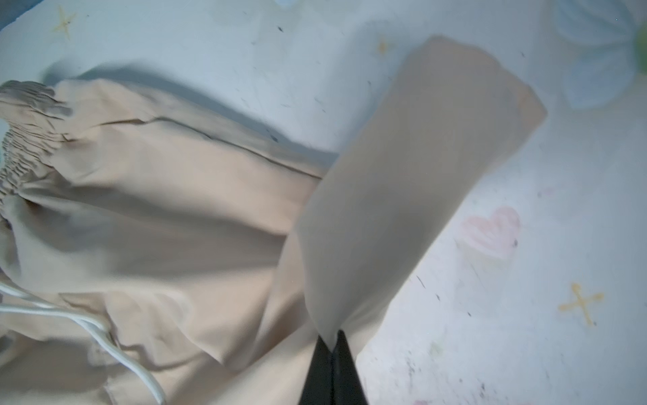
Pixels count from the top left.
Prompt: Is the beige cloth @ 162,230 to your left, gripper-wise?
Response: yes

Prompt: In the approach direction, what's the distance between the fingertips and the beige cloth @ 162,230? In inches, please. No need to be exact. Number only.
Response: 4

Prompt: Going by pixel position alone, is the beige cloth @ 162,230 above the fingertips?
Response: yes

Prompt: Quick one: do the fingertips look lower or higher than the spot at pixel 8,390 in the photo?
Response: higher

